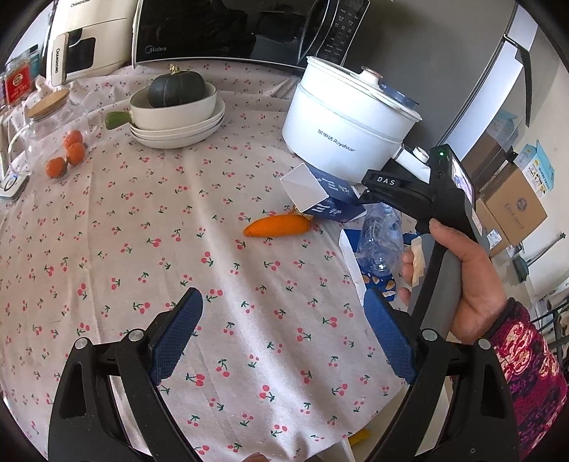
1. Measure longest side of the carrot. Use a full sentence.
The actual length of the carrot is close to 0.081 m.
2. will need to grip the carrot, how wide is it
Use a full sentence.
Width-wise, the carrot comes in at 0.025 m.
